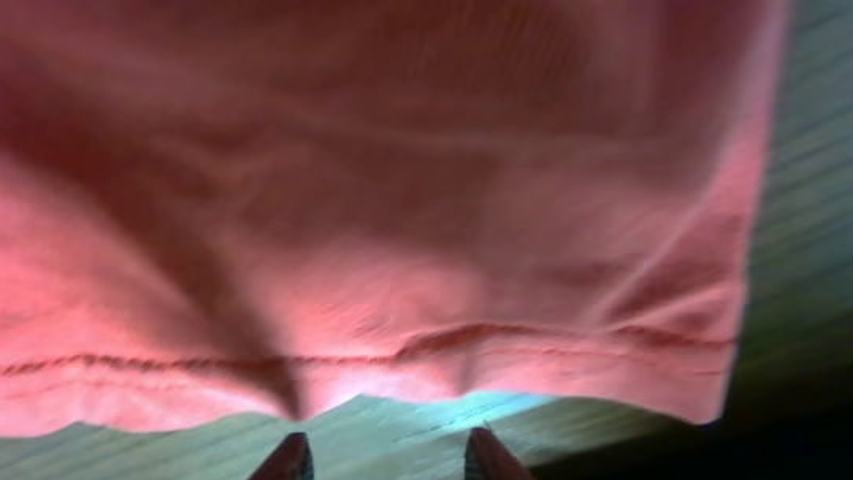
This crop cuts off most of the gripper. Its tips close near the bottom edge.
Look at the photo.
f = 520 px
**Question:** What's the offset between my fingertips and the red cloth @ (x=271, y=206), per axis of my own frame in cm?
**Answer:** 1.4 left, 5.3 up, 1.1 back

